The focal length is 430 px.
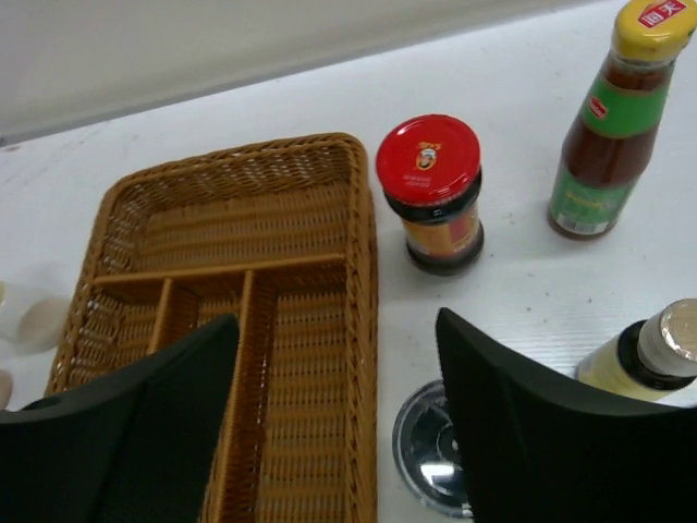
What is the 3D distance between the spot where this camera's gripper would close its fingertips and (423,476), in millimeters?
104

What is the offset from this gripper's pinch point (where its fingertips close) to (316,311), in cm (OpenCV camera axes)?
(-2.6, 2.2, 24.1)

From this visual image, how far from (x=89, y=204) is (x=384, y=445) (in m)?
0.480

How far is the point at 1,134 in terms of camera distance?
704 mm

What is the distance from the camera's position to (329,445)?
339mm

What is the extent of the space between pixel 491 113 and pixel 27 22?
560mm

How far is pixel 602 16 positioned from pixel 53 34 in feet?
2.097

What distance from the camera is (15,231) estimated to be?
577mm

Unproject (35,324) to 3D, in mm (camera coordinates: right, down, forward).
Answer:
(-333, 62, 447)

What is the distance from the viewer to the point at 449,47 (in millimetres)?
480

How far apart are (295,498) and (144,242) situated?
0.319 m

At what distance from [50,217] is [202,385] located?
588 mm

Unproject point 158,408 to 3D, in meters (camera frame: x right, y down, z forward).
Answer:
(-0.040, 0.030, 0.089)

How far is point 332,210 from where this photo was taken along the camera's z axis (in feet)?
1.387

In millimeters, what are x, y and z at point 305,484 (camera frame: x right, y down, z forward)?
(-35, 171, 333)

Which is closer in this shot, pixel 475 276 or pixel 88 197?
pixel 475 276

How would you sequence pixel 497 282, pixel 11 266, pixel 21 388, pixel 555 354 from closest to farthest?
pixel 555 354, pixel 497 282, pixel 21 388, pixel 11 266

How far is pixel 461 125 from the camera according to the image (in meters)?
0.270

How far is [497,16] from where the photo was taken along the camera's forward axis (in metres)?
0.482

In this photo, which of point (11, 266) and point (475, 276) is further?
point (11, 266)

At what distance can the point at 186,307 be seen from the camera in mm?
406

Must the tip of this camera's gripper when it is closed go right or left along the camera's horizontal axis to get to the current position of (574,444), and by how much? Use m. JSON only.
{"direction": "right", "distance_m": 0.035}

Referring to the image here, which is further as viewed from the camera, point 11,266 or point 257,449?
point 11,266

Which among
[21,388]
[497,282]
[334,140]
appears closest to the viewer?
[497,282]

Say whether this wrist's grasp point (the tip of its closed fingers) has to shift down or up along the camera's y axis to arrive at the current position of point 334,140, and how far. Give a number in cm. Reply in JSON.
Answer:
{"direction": "up", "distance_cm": 13.4}

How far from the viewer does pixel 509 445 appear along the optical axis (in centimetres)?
8.1

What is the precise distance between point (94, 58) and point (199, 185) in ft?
0.934
